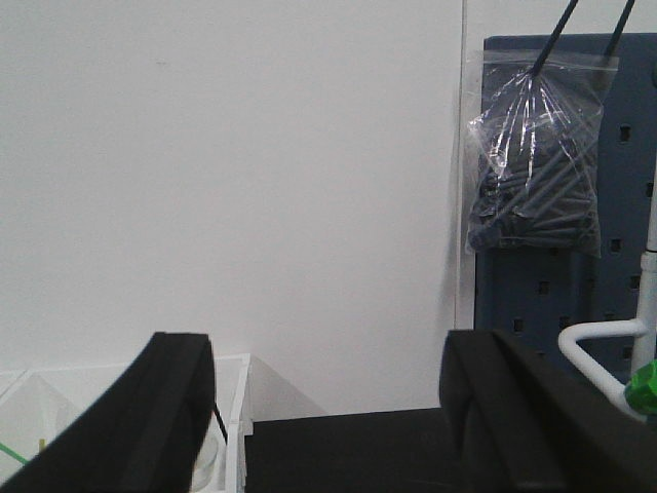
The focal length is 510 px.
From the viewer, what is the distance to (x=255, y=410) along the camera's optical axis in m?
0.781

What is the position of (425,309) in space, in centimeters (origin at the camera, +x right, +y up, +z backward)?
(14.9, -12.0, -76.7)

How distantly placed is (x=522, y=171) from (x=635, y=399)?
11.91 inches

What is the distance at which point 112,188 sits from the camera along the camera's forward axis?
27.25 inches

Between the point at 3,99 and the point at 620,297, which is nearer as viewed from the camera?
the point at 3,99

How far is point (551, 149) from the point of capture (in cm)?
64.8

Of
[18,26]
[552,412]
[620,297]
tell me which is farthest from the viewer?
[620,297]

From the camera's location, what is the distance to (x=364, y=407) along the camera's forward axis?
0.793 meters

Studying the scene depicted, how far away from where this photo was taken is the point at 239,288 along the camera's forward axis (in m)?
0.736

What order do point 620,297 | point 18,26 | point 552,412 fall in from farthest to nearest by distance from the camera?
point 620,297
point 18,26
point 552,412

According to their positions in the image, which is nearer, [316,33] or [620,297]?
[316,33]

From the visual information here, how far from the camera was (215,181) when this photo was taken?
70.1 cm

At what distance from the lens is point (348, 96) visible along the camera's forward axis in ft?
2.270

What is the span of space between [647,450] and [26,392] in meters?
0.796

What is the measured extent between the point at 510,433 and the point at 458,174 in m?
0.677

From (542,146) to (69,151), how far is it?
2.026 ft

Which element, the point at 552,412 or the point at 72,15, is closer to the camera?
the point at 552,412

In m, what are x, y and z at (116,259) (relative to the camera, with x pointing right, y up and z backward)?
(-0.295, -0.041, -0.713)

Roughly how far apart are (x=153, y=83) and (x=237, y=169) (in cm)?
15.4

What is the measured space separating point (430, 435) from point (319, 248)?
1.029 feet

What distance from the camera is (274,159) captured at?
70.2 centimetres

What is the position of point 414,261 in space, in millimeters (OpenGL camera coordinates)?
(129, -46, -750)

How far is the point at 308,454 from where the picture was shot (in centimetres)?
70.2
